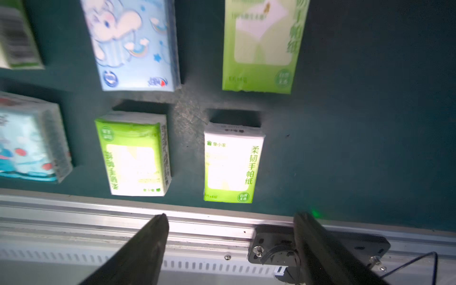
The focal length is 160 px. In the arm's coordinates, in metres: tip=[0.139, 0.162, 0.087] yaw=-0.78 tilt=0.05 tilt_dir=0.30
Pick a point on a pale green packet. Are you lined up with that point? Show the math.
Pale green packet: at (233, 144)
Spot straight below the gripper: (227, 166)
Offset right in the picture ≈ 0.005 m
Offset up in the picture ≈ 0.022 m
Picture right, in the arm's axes = (cos(yaw), sin(yaw)) = (cos(-0.78), sin(-0.78)) = (0.711, -0.703)
Picture up, in the arm's axes = (-sin(yaw), cos(yaw)) = (0.703, 0.711)
Move = offset right × picture right + offset up × picture up = 0.005 × (0.711, -0.703) + 0.022 × (0.703, 0.711) = (0.019, 0.012) m
Target = tip + move = (0.139, 0.162) + (0.019, 0.012) = (0.158, 0.174) m
Length of the move = √(0.019² + 0.012²) = 0.022 m
Lined up (within 0.02 m)? 0.022 ≥ 0.02, so no
